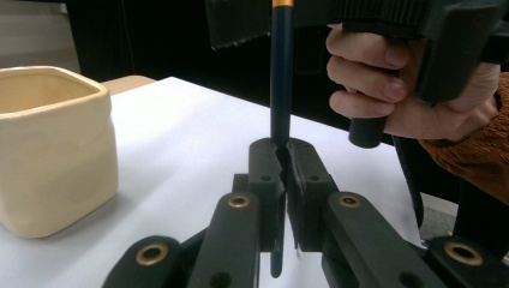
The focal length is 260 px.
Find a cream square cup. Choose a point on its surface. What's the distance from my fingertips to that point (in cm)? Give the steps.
Where the fingertips would meet: pixel (277, 161), depth ~ 11.4 cm
Cream square cup: pixel (59, 169), depth ~ 18.4 cm
Forward = object depth - fingertip depth = 18.4 - 11.4 = 7.0 cm
Right of the fingertips ~ -14.9 cm
Down from the fingertips ~ 1.1 cm
Total distance = sqrt(forward**2 + right**2 + down**2) = sqrt(7.0**2 + (-14.9)**2 + 1.1**2) = 16.5 cm
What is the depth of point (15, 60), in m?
1.26
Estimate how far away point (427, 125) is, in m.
0.19
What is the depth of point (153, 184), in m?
0.28
